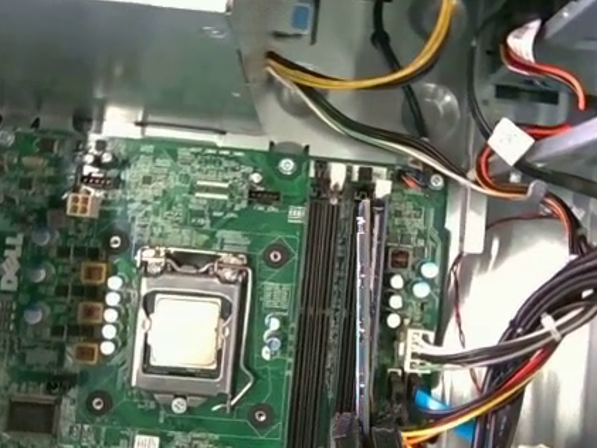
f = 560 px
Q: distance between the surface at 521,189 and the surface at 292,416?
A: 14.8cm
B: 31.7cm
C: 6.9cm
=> A
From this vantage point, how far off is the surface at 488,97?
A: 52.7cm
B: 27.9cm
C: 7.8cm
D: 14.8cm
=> B
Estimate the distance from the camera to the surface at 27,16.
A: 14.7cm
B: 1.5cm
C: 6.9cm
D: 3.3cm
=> A
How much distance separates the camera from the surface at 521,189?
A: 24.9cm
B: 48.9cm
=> A
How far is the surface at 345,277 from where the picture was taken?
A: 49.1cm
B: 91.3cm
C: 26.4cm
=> C
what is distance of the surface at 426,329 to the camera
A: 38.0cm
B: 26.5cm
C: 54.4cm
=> B
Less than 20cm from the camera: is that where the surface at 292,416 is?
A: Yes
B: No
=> B
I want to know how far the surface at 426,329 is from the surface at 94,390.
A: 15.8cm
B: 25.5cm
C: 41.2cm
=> A
